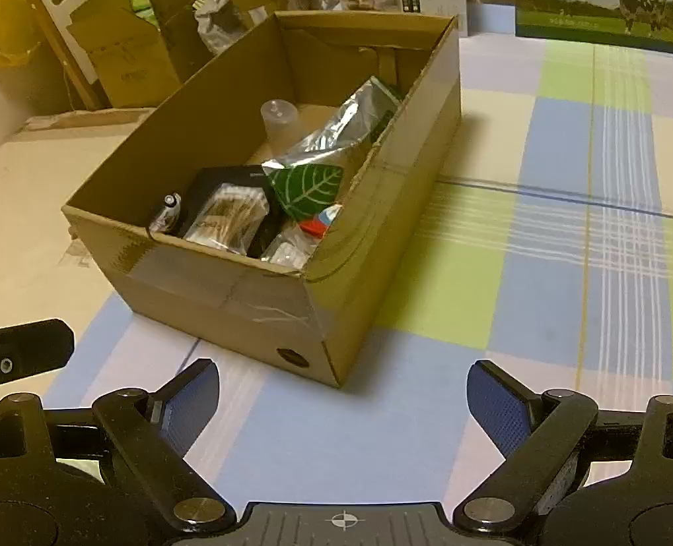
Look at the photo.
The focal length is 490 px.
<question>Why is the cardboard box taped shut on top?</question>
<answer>It isn't, the top is open.</answer>
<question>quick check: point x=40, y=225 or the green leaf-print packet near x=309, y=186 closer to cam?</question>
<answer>the green leaf-print packet near x=309, y=186</answer>
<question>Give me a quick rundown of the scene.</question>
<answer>An open cardboard box holding a few packets and small items sits on a cloth-covered surface. Black gripper fingers are open at the bottom of the view, with nothing between them. More boxes and some clutter are in the background.</answer>
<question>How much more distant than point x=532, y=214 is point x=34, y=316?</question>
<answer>roughly 41.9 centimetres</answer>
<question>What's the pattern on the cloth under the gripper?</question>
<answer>Checks and stripes</answer>
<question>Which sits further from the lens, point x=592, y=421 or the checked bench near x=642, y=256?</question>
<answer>the checked bench near x=642, y=256</answer>
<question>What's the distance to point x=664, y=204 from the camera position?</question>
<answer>roughly 39.4 centimetres</answer>
